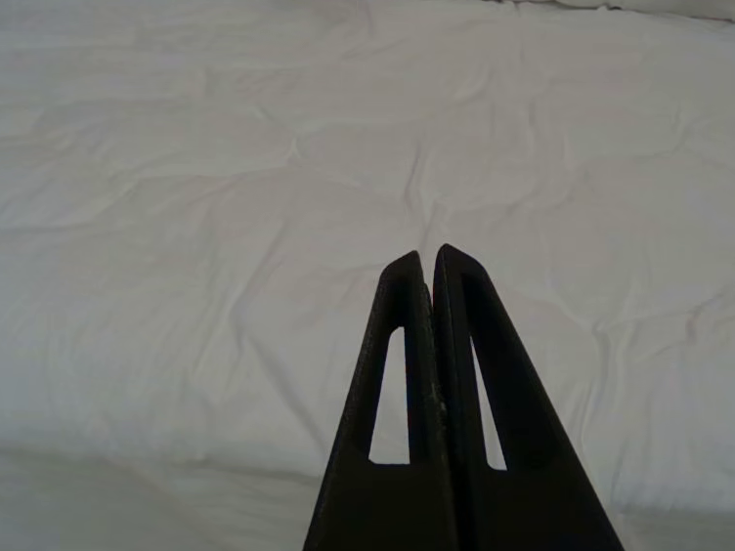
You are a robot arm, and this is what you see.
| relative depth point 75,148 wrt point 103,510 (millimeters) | 196 |
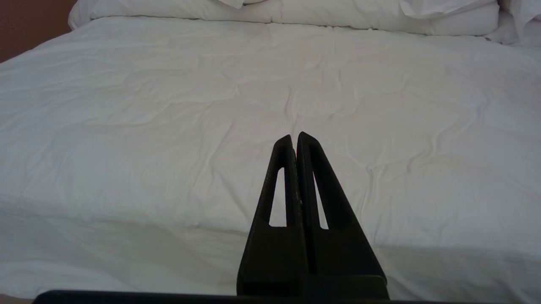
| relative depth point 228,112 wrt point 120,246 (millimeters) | 125 |
